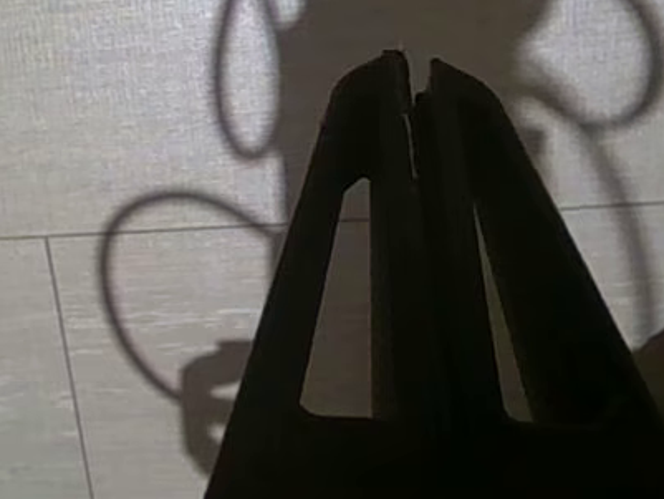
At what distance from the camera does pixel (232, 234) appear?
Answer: 49.3 cm
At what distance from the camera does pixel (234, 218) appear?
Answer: 48.9 cm
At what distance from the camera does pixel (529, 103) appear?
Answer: 46.5 cm
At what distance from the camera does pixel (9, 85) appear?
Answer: 46.2 cm
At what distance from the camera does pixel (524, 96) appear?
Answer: 46.3 cm
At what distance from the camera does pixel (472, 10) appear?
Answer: 44.7 cm
